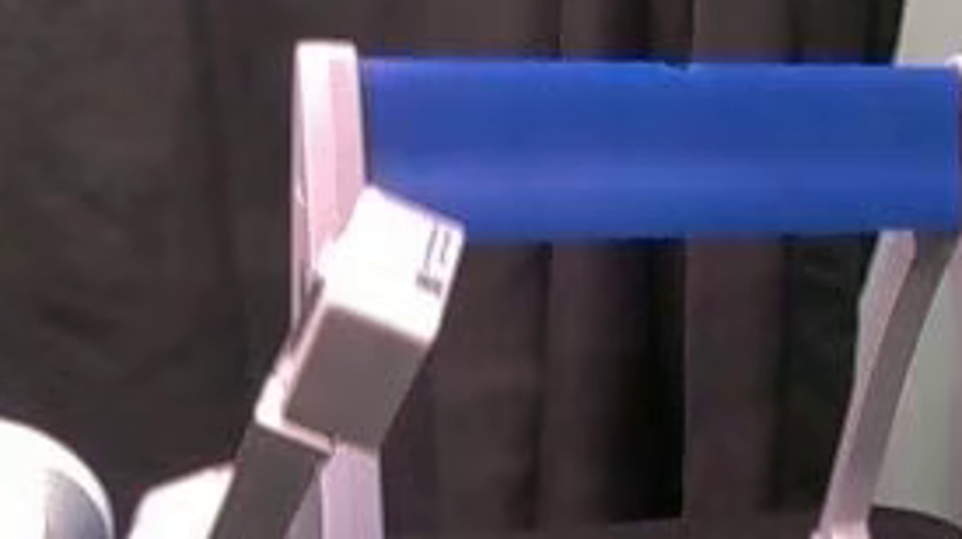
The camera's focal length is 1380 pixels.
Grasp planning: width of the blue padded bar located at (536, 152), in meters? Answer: Roughly 0.067 m.
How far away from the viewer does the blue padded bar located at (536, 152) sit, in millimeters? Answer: Roughly 525 mm.
